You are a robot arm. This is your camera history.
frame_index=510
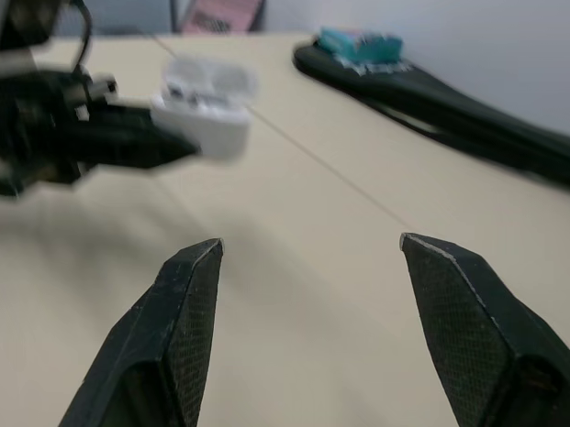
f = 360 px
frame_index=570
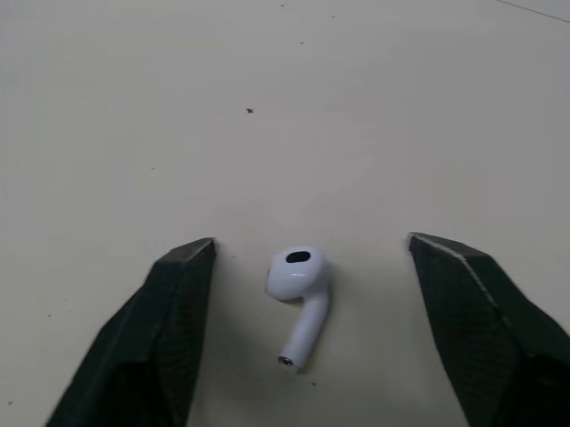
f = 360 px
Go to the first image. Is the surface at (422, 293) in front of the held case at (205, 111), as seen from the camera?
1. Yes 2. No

1.

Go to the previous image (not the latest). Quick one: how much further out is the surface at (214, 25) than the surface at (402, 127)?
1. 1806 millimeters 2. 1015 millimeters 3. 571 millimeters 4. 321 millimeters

3.

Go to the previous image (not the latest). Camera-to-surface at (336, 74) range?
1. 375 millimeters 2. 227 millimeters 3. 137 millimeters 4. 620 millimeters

4.

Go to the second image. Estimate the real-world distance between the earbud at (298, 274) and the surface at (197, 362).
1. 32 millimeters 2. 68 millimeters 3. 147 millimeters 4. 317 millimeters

1.

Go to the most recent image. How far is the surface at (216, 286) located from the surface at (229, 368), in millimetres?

21 millimeters.

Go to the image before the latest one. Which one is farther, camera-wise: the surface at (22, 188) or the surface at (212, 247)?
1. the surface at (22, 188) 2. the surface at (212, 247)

1.

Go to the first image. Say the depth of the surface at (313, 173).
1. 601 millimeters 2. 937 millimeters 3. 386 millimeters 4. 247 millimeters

3.

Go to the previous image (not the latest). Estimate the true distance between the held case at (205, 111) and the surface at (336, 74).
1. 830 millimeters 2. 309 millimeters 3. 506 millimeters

3.

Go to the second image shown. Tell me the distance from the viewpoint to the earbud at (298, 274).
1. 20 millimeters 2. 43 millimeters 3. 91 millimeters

3.

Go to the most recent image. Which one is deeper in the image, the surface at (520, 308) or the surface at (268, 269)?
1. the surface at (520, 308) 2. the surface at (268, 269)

2.

